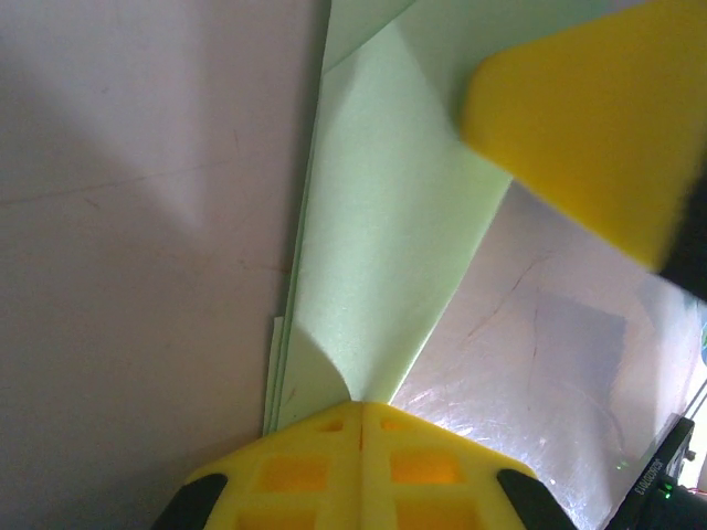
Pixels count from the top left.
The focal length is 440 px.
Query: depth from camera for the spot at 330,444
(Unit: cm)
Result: 7.2 centimetres
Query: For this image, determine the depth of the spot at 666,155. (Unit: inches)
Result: 2.1 inches
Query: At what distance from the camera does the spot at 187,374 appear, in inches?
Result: 2.6 inches
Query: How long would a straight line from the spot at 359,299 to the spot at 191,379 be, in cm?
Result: 3.3 centimetres
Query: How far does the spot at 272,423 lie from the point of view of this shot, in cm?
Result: 8.0 centimetres
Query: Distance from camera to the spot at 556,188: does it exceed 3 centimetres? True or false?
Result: true
